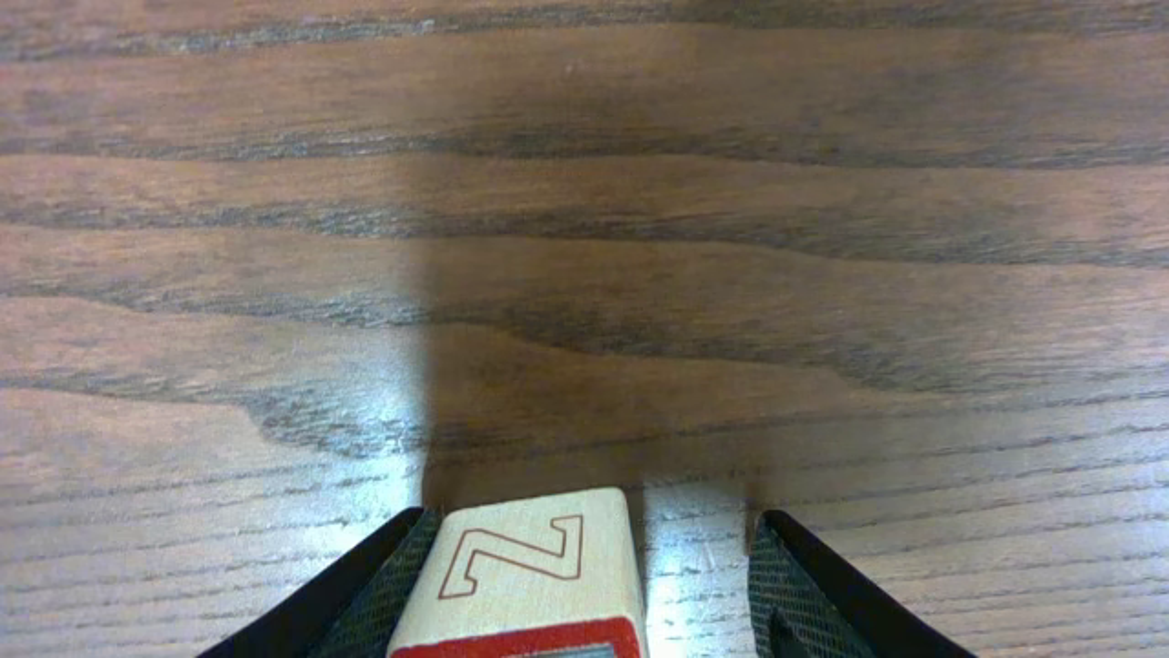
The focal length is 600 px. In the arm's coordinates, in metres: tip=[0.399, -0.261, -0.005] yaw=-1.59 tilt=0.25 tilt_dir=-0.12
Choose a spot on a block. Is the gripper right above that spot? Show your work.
Block: at (530, 583)
Where the gripper would land: (583, 539)
Gap right in the picture ≈ -0.006 m
Gap up in the picture ≈ 0.006 m (measured in the arm's xy plane; from this camera angle, the point appears below the landing spot)
Picture right, in the arm's axes = (cos(yaw), sin(yaw)) = (cos(-1.59), sin(-1.59)) = (-0.019, -1.000)
Picture up, in the arm's axes = (-sin(yaw), cos(yaw)) = (1.000, -0.019)
Move = gap right · picture right + gap up · picture up = -0.006 · (-0.019, -1.000) + 0.006 · (1.000, -0.019) = (0.006, 0.006) m
New position = tip + move = (0.399, -0.261) + (0.006, 0.006) = (0.405, -0.255) m
Length of the move = √(0.006² + 0.006²) = 0.008 m
Lined up (within 0.02 m)? 0.008 < 0.02, so yes
